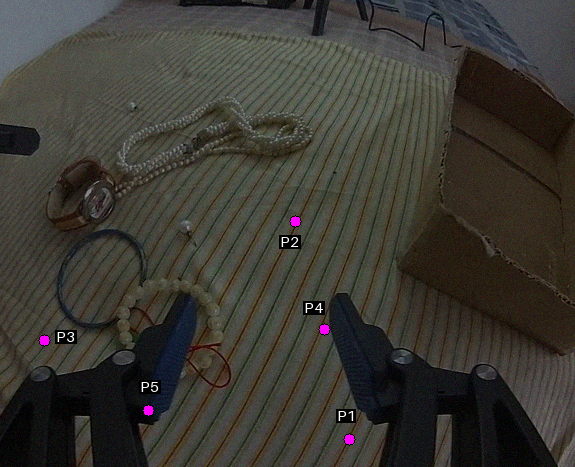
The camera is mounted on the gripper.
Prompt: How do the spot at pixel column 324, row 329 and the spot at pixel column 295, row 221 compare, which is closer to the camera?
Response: the spot at pixel column 324, row 329

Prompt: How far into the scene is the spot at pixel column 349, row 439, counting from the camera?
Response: roughly 12.4 cm

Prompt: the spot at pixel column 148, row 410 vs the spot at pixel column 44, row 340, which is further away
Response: the spot at pixel column 44, row 340

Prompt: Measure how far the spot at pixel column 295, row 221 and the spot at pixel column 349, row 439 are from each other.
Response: roughly 13.2 cm

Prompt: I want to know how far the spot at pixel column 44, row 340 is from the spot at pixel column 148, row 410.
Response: roughly 14.1 cm

